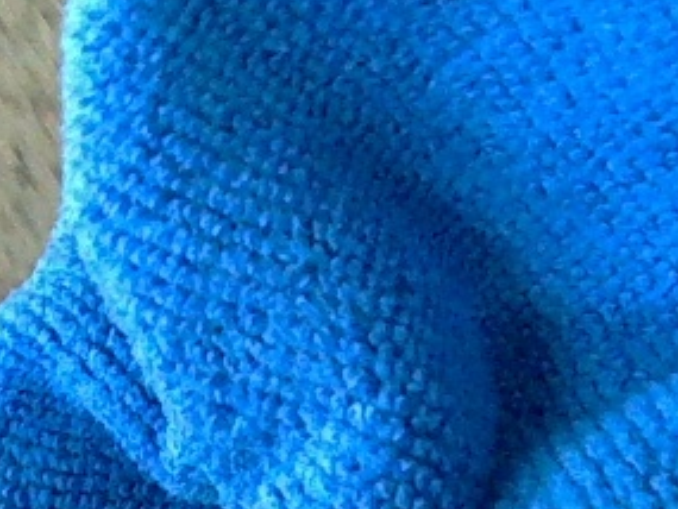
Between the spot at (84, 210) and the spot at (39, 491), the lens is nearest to the spot at (84, 210).
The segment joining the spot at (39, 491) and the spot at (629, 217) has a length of 62 mm.
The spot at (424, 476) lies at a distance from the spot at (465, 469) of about 3 mm.
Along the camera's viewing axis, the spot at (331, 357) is 70 mm out.
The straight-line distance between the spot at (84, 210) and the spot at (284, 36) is 21 mm.
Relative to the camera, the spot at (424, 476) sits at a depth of 67 mm.
